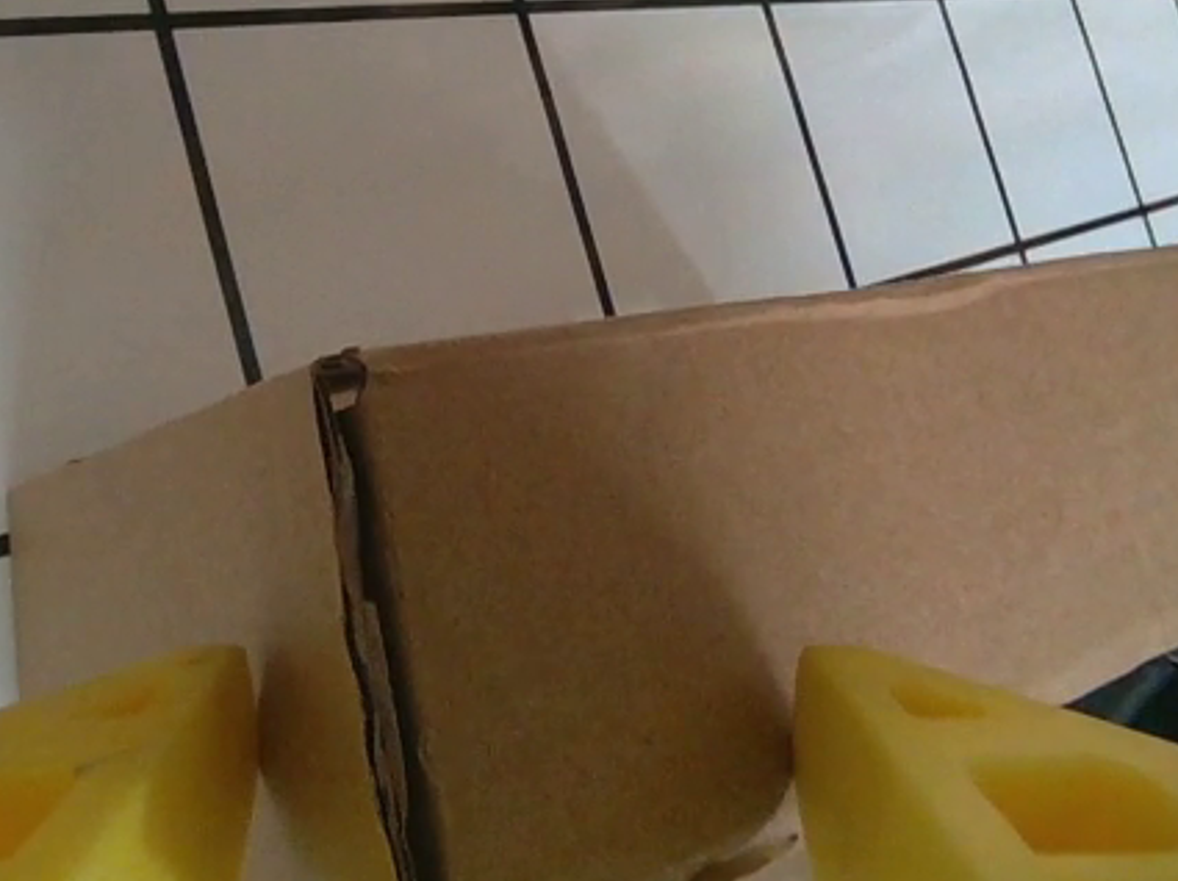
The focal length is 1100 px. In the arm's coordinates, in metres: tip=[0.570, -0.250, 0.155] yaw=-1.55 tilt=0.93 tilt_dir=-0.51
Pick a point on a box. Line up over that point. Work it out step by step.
Box: pixel (522, 574)
Going straight down, the gripper lands at: (518, 696)
Offset right in the picture ≈ -0.005 m
Offset up in the picture ≈ 0.009 m
Picture right, in the arm's axes = (cos(yaw), sin(yaw)) = (cos(-1.55), sin(-1.55)) = (0.021, -1.000)
Picture up, in the arm's axes = (-sin(yaw), cos(yaw)) = (1.000, 0.021)
Move = offset right × picture right + offset up × picture up = -0.005 × (0.021, -1.000) + 0.009 × (1.000, 0.021) = (0.009, 0.005) m
New position = tip + move = (0.570, -0.250) + (0.009, 0.005) = (0.579, -0.245) m
Distance to move = √(0.009² + 0.005²) = 0.010 m
Lined up before moving (within 0.02 m)? 0.010 < 0.02, so yes
